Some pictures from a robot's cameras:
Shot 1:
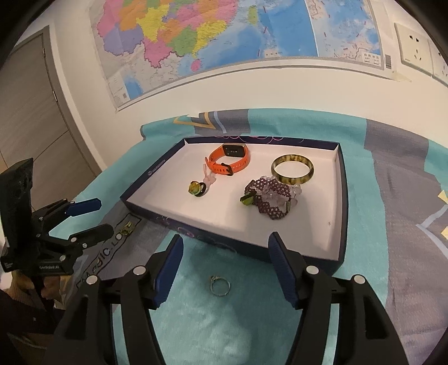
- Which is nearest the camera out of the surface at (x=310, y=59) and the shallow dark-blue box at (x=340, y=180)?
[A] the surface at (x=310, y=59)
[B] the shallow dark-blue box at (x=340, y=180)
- [B] the shallow dark-blue box at (x=340, y=180)
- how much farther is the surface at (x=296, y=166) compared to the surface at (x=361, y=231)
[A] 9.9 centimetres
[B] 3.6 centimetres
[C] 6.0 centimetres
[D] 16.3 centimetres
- [A] 9.9 centimetres
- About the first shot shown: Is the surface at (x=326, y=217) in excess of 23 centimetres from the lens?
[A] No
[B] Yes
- [A] No
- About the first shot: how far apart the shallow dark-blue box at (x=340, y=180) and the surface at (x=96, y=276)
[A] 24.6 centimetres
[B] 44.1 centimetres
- [A] 24.6 centimetres
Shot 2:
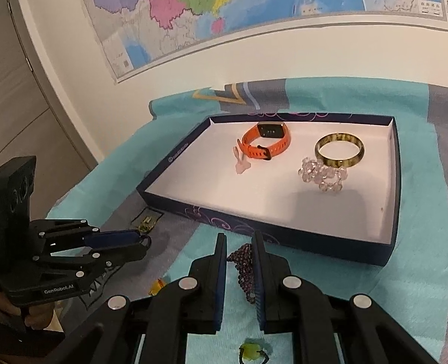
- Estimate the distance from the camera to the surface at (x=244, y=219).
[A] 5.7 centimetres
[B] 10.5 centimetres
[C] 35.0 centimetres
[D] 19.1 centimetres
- [D] 19.1 centimetres
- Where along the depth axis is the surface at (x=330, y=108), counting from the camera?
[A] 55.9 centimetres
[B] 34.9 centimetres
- [B] 34.9 centimetres
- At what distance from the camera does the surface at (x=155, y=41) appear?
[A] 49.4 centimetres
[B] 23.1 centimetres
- [A] 49.4 centimetres
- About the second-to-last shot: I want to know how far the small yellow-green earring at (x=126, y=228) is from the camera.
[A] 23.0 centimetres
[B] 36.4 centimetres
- [A] 23.0 centimetres
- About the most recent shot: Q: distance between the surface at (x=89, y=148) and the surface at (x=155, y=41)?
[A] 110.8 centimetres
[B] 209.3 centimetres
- [A] 110.8 centimetres
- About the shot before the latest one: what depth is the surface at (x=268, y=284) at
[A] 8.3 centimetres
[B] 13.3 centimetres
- [B] 13.3 centimetres
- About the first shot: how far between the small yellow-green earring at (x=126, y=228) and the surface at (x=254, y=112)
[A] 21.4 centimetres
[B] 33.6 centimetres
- [B] 33.6 centimetres
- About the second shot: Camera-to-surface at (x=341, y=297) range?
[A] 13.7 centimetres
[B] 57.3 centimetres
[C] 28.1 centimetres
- [A] 13.7 centimetres
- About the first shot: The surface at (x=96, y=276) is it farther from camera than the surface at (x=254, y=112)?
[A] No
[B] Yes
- [A] No
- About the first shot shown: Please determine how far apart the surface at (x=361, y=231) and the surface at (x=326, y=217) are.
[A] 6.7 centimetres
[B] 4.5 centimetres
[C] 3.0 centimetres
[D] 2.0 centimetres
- [B] 4.5 centimetres
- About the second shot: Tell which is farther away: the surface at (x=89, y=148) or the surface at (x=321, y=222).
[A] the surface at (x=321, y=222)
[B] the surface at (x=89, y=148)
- [B] the surface at (x=89, y=148)
